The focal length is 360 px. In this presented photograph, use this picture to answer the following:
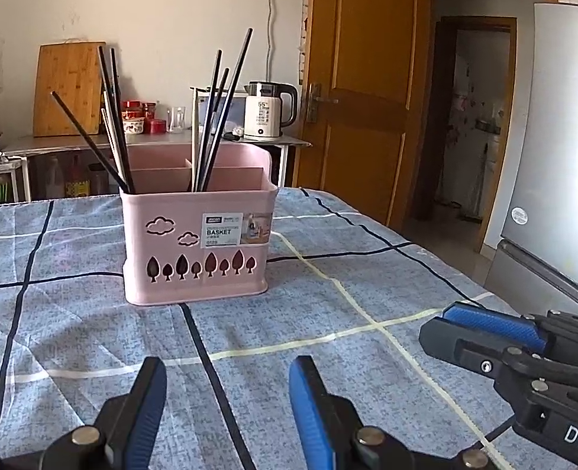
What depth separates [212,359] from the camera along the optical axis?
270 mm

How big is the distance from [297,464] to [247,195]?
23.0cm

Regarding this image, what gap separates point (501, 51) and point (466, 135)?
1077mm

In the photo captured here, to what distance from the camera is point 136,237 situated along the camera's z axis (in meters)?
0.30

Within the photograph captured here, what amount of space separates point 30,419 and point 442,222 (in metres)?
3.75

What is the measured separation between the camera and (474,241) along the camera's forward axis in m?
3.16

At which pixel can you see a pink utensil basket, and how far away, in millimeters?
[196, 244], 331 millimeters

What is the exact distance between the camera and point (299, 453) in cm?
19.9

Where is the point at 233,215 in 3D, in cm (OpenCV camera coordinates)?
(-5.1, -1.8, 33.5)

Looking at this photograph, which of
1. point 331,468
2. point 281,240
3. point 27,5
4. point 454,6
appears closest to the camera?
point 331,468

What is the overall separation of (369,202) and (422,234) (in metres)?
1.26

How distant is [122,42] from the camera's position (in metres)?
1.38

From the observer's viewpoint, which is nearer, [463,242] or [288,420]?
[288,420]

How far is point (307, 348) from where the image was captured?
301 mm

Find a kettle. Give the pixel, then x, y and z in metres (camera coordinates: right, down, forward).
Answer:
(270, 111), at (-0.062, -0.486, 1.380)

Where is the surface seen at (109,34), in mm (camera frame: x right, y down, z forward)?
(-763, -951, 1339)

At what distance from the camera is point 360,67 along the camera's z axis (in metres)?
1.61

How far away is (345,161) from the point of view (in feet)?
5.79

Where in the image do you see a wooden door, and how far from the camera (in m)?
(361, 73), 1.623 m

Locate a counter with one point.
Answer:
(164,137)

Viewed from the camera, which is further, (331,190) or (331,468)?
(331,190)

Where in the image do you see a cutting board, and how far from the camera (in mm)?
(68, 90), 1294 mm
